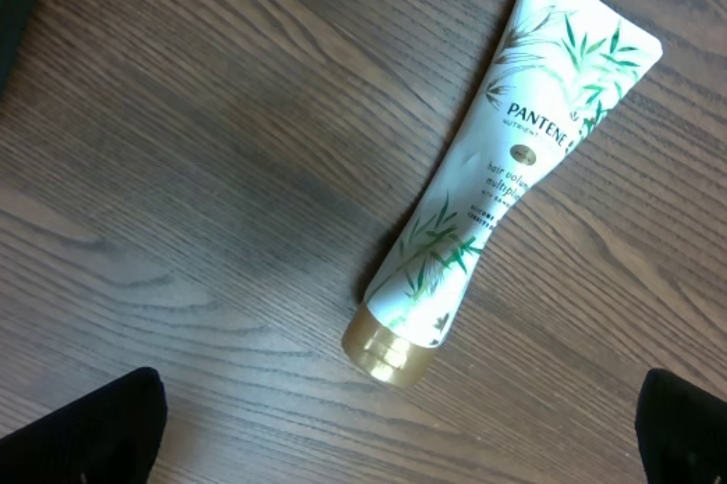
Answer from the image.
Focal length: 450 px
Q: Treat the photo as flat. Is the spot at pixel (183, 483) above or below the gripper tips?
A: In the photo, the spot at pixel (183, 483) is below the gripper tips.
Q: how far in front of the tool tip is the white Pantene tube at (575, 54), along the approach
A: Close to 15.2 cm.
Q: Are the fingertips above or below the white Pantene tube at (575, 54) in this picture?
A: The fingertips appear below the white Pantene tube at (575, 54) in the picture.
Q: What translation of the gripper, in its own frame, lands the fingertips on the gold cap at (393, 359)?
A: The gripper should go 0.1 cm right, 8.3 cm down and 10.4 cm forward.
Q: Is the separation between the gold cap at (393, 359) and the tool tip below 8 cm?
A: Nope.
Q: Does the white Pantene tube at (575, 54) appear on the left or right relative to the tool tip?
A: My answer: right.
